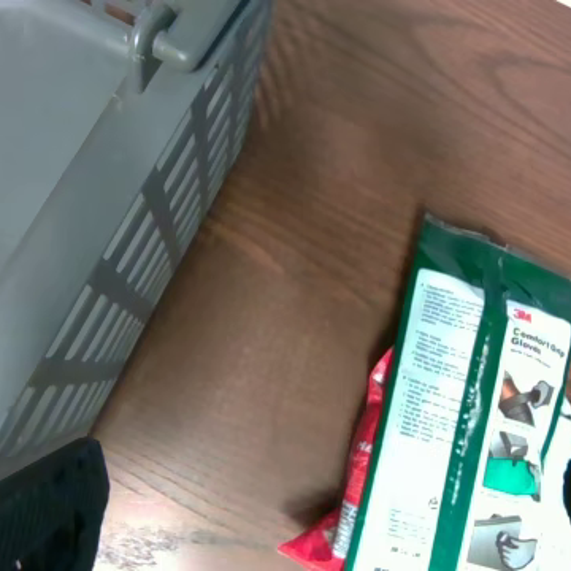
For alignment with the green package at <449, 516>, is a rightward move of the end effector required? Yes.
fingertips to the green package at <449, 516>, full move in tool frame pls Right by 77 millimetres, then down by 206 millimetres, then forward by 161 millimetres.
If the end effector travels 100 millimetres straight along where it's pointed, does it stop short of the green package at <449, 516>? Yes.
